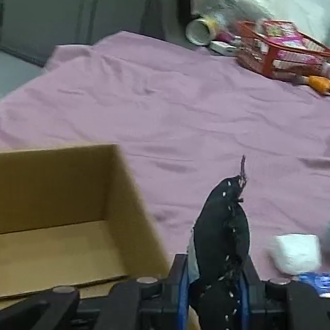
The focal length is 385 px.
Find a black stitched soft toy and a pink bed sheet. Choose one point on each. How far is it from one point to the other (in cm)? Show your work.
Black stitched soft toy: at (222, 241), depth ≈ 13.3 cm
Pink bed sheet: at (219, 118), depth ≈ 55.7 cm
Gap in the image plane ≈ 10.3 cm
Depth gap = 55.7 - 13.3 = 42.4 cm
Total distance = √(gap in the image plane² + depth gap²) = √(10.3² + 42.4²) = 43.6 cm
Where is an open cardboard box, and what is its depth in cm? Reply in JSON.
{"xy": [33, 226], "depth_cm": 32.9}
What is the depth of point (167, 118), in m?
0.52
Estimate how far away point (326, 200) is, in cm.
47.5
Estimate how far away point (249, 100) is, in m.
0.62
